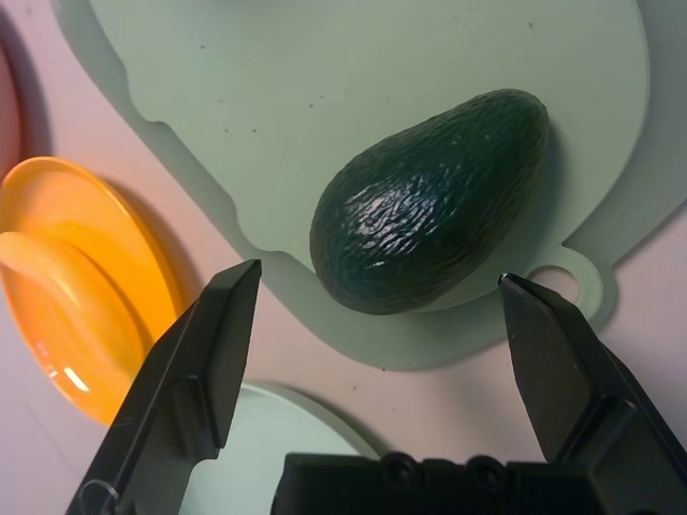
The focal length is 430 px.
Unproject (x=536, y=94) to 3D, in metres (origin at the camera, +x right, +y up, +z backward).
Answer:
(0.068, 0.057, -0.148)

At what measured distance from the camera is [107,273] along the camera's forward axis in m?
0.300

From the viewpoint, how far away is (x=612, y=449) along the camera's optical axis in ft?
0.256

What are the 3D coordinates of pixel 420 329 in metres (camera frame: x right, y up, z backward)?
(0.036, -0.033, -0.196)

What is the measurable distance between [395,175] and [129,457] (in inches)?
3.59

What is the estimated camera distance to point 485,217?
12.2 cm

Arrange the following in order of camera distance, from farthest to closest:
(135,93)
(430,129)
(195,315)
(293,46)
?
1. (135,93)
2. (293,46)
3. (430,129)
4. (195,315)

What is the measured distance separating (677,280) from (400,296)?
0.321ft

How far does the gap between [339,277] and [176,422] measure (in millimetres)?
64

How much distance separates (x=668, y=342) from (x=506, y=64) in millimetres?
115

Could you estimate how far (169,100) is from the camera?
236mm

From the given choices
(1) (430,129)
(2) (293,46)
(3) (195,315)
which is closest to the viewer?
(3) (195,315)

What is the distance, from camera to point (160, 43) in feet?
0.754

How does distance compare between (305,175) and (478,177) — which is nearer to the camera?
(478,177)

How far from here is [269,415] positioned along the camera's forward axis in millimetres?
251

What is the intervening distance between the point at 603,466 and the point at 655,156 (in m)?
0.107

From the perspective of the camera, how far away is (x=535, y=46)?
0.475 feet

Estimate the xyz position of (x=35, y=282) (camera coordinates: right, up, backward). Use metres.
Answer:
(-0.221, -0.017, -0.304)

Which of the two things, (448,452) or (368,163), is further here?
(448,452)

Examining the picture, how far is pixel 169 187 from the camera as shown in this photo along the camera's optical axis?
256mm

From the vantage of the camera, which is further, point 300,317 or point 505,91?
point 300,317

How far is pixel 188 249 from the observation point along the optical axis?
0.261 m

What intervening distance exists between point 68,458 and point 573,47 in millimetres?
497
